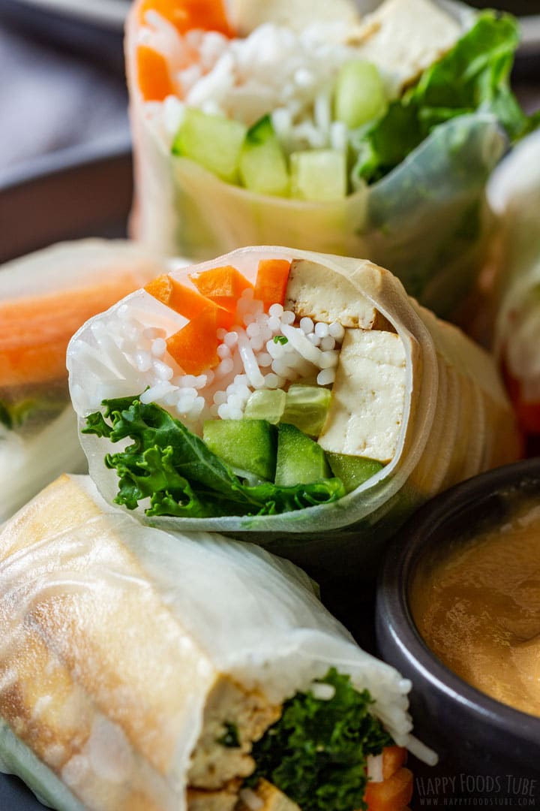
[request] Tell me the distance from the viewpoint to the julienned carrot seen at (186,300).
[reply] 17.7 cm
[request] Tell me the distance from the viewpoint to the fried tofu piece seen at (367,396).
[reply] 17.2 cm
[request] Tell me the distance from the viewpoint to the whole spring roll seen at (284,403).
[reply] 17.5 cm
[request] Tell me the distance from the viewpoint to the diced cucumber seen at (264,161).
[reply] 22.9 cm
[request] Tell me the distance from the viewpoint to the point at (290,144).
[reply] 23.3 cm
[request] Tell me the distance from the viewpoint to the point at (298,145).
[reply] 23.3 cm
